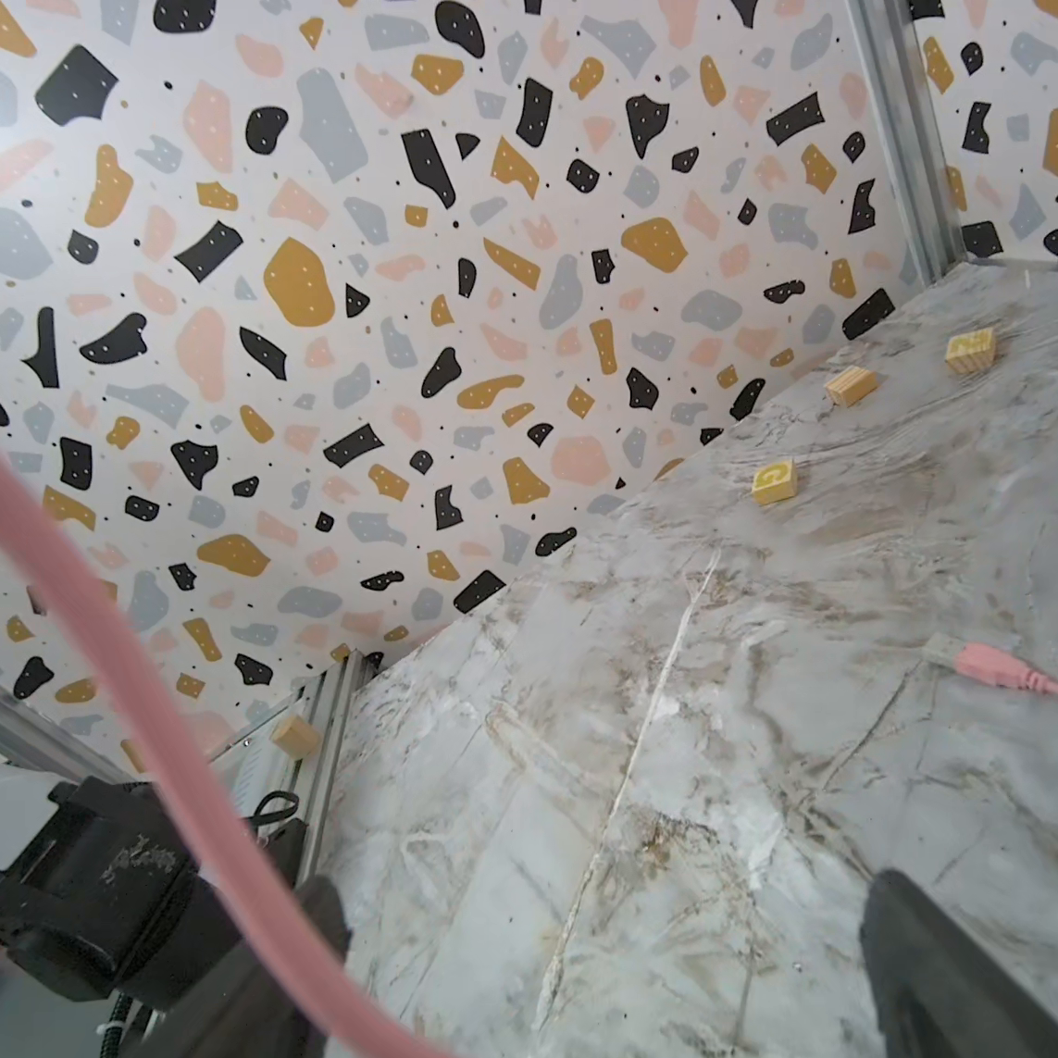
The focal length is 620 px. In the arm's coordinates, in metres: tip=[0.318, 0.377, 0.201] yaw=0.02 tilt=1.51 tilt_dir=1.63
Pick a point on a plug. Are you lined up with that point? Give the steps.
Plug: pixel (981, 666)
Where the gripper would land if lowered straight down: below the image
Gap right in the image ≈ 0.108 m
Gap up in the image ≈ 0.161 m
Image right, in the arm's axes = (cos(yaw), sin(yaw)) = (cos(0.02), sin(0.02)) = (1.000, 0.020)
Image up, in the arm's axes = (-sin(yaw), cos(yaw)) = (-0.020, 1.000)
Move = gap right × image right + gap up × image up = 0.108 × (1.000, 0.020) + 0.161 × (-0.020, 1.000) = (0.105, 0.163) m
Goal = tip + move = (0.318, 0.377) + (0.105, 0.163) = (0.423, 0.540) m
Distance to move = √(0.105² + 0.163²) = 0.194 m
Lined up (within 0.02 m)? 0.194 ≥ 0.02, so no
